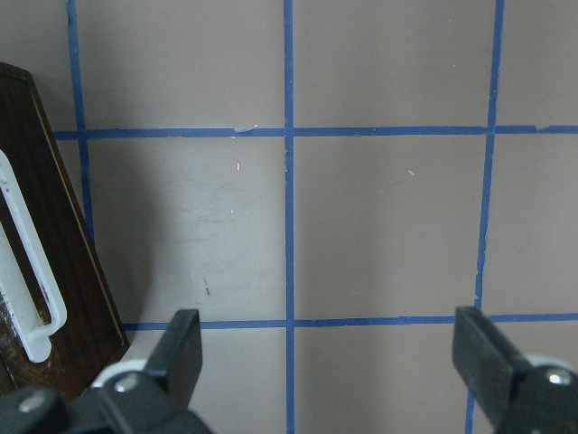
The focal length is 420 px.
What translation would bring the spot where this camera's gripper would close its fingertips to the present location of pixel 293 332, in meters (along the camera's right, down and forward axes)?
(-0.015, 0.107, 0.368)

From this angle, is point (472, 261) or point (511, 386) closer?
point (511, 386)

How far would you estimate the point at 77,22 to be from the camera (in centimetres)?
45.7

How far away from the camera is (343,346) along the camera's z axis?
533 millimetres

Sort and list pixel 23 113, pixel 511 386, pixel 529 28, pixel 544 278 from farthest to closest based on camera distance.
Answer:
pixel 544 278 > pixel 529 28 > pixel 23 113 > pixel 511 386

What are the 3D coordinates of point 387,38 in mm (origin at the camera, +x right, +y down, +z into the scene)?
(102, -197, 470)

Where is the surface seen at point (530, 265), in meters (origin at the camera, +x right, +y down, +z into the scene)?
(0.290, 0.062, 0.522)

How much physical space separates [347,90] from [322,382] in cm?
36.1

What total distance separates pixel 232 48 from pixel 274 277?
0.877 ft

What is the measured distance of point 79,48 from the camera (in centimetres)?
46.2

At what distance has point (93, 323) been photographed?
0.46 meters

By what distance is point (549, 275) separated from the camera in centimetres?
52.5

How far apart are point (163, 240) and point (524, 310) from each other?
45.6 centimetres

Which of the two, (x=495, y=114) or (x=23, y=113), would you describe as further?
(x=495, y=114)

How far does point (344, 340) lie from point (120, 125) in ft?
1.22

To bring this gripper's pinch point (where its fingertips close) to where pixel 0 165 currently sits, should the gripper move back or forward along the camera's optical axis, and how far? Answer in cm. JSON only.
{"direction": "forward", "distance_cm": 16.6}

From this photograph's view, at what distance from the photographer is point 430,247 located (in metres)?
0.51

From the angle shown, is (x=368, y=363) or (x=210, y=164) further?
(x=368, y=363)

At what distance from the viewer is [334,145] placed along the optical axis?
48.9 cm

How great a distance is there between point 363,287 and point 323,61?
0.27m

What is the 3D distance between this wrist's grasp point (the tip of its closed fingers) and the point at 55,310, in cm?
28.9

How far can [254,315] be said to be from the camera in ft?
1.71

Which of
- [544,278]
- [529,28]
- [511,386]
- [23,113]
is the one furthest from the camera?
[544,278]

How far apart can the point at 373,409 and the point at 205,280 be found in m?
0.28

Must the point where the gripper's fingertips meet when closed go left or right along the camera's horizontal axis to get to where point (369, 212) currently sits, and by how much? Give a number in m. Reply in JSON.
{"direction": "right", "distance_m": 0.076}

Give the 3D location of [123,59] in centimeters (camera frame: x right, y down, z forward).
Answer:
(-19.1, -17.2, 46.6)

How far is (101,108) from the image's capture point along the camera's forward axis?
474 mm
